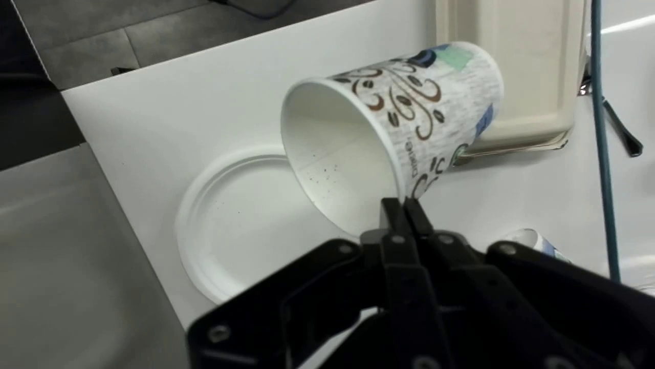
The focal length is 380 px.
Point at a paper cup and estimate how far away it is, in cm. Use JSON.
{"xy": [380, 122], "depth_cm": 15.3}
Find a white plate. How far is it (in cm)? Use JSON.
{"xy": [251, 223], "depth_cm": 45.3}
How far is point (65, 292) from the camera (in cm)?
30.8
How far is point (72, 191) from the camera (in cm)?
35.6
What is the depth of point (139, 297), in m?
0.410
